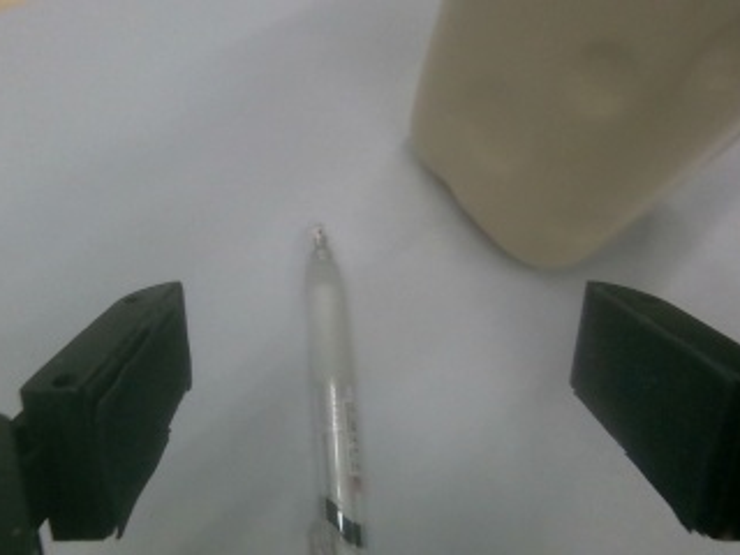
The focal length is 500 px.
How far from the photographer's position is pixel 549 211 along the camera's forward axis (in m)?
0.147

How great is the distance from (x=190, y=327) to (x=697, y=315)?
0.560 feet

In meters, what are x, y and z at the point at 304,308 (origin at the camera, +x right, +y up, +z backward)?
(-0.021, -0.010, -0.160)

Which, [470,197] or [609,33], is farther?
[470,197]

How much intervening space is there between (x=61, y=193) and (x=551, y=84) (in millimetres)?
156

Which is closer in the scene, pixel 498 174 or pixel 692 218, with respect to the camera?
pixel 498 174

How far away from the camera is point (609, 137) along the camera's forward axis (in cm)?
11.9

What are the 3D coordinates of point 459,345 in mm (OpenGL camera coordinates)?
(28, -22, -163)

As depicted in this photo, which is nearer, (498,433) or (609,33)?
(609,33)

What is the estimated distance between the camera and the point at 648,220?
0.646ft

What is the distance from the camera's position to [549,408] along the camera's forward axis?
0.158 meters

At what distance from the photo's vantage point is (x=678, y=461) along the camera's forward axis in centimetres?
7.4

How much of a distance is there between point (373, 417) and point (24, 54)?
0.195 m

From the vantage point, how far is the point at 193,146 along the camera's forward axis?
18.1 cm

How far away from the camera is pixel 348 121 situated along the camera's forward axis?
0.197 metres

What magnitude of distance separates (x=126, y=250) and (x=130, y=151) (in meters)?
0.042

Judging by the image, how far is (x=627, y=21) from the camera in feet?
0.334

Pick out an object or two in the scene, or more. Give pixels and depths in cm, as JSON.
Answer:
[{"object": "slim pen", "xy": [334, 401], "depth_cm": 14.9}, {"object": "beige cup", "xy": [579, 109], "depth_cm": 12.0}]
